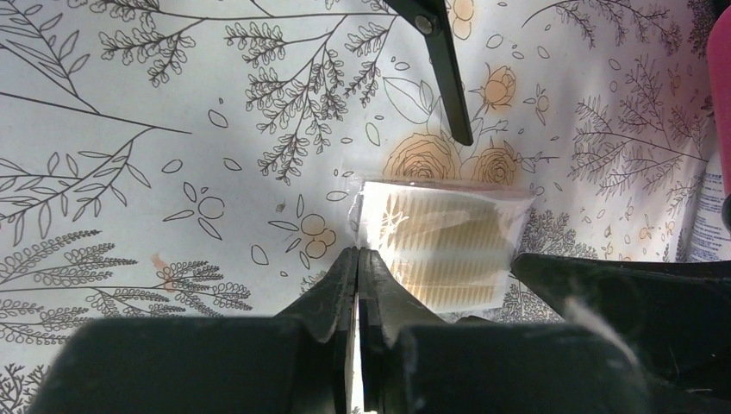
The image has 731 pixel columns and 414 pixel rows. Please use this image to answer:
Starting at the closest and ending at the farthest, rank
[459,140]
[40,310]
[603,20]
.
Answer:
1. [40,310]
2. [459,140]
3. [603,20]

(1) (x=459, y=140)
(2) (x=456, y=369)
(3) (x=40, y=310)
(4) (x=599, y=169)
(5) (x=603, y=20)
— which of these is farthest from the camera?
(4) (x=599, y=169)

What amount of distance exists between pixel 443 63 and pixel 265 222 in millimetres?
81

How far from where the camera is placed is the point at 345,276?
0.107m

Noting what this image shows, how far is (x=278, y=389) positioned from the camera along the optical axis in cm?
3.1

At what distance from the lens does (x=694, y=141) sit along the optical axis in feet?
0.822

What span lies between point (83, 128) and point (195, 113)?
30 mm

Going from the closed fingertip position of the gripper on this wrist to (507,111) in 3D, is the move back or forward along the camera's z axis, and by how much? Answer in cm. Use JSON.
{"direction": "forward", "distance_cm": 2.3}

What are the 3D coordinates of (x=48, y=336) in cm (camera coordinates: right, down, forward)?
(-9.7, 3.8, 11.2)

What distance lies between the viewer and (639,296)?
150 millimetres

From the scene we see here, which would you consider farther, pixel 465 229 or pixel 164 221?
pixel 465 229

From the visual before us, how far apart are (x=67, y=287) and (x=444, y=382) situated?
12.7 cm

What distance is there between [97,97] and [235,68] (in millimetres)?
40

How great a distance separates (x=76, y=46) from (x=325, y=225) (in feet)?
0.303

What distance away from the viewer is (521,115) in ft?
0.579

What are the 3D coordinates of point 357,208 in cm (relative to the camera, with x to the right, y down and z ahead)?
(-0.4, -0.1, 14.9)

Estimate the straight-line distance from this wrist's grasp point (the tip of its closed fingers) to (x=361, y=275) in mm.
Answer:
39

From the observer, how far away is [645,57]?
209mm

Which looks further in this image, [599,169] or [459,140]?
[599,169]

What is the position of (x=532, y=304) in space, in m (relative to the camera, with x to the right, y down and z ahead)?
(0.094, 0.054, 0.211)

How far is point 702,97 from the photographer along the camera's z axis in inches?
9.57

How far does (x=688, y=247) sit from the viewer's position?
28.0cm

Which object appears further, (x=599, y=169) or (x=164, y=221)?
(x=599, y=169)

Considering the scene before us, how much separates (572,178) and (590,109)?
37mm

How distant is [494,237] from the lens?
7.17 inches

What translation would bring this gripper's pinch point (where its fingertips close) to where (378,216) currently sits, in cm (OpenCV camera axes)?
(0.7, -1.7, 0.4)

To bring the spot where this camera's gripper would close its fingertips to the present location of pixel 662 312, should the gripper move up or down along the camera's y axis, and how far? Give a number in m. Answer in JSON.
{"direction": "down", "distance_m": 0.022}
